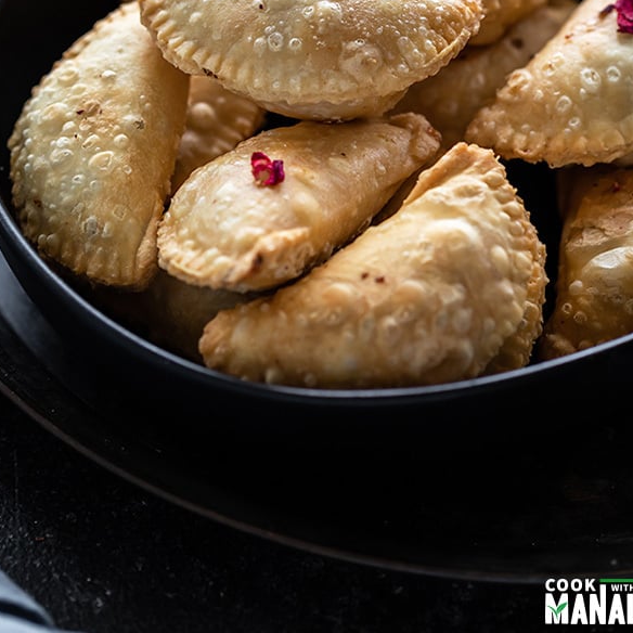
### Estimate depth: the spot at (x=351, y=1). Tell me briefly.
Somewhere near 52.2cm.

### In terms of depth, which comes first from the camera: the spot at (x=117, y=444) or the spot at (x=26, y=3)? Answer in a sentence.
The spot at (x=117, y=444) is nearer the lens.

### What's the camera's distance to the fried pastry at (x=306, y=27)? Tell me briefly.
51.8cm.

